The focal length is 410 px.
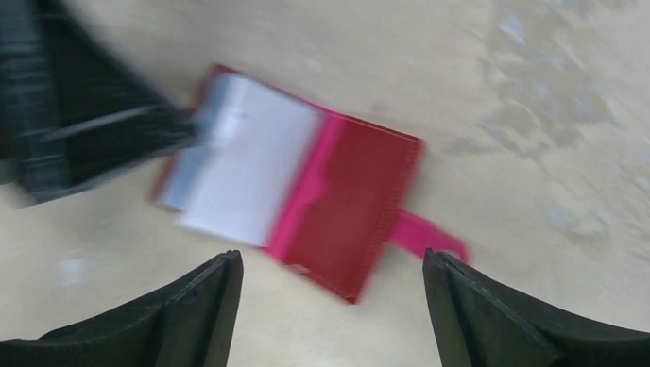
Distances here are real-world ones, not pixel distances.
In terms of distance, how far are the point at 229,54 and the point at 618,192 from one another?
282 mm

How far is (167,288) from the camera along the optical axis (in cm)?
10.9

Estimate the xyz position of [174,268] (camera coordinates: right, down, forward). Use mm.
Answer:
(-101, 57, 280)

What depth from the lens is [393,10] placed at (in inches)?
10.95

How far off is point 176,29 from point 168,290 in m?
0.231

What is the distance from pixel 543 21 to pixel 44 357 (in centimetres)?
31.9

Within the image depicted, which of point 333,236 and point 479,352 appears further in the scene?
point 333,236

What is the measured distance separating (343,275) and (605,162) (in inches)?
7.65

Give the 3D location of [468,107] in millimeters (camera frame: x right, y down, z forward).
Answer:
(98, -52, 275)

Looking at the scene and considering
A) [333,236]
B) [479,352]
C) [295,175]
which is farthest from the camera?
[295,175]

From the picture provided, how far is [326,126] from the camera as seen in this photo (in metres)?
0.270

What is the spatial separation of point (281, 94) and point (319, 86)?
3.3cm

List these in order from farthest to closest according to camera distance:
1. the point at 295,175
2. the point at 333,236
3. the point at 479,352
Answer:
the point at 295,175, the point at 333,236, the point at 479,352

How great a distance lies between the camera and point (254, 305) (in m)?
0.278

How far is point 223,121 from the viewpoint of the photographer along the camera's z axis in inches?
9.40

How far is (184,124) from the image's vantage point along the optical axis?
0.653ft

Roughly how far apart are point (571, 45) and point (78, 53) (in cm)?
29.1

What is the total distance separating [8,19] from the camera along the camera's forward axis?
127 millimetres

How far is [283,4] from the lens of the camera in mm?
281

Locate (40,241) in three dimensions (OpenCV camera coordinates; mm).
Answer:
(-194, 39, 284)

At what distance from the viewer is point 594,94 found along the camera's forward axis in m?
0.271

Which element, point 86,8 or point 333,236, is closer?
point 333,236

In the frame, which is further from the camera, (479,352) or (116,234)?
(116,234)
